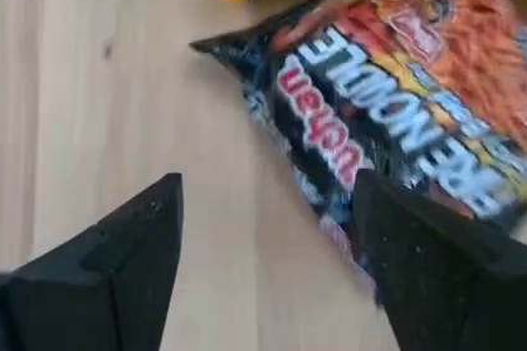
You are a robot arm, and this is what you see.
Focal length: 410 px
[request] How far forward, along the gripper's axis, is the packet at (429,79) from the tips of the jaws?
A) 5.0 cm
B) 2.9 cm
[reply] A
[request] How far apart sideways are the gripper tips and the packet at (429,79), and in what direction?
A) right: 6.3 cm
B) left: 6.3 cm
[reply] A
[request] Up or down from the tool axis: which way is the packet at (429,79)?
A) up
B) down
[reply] A
